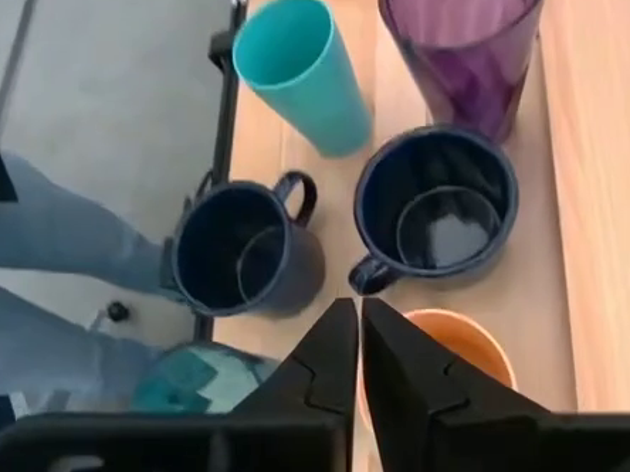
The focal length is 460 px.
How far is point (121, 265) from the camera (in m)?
1.111
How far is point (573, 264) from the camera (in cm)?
29.1
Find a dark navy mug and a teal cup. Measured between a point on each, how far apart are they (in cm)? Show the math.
Dark navy mug: at (439, 189), depth: about 36.6 cm
Teal cup: at (290, 57), depth: about 36.4 cm
Offset across the image: about 15.9 cm
Depth offset = 36.6 - 36.4 = 0.2 cm
Distance = sqrt(offset across the image^2 + depth offset^2) = sqrt(15.9^2 + 0.2^2) = 15.9 cm
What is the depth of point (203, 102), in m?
1.602
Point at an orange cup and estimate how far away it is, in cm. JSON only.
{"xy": [451, 328], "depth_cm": 23.4}
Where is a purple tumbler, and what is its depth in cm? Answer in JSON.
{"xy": [460, 21], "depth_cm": 29.8}
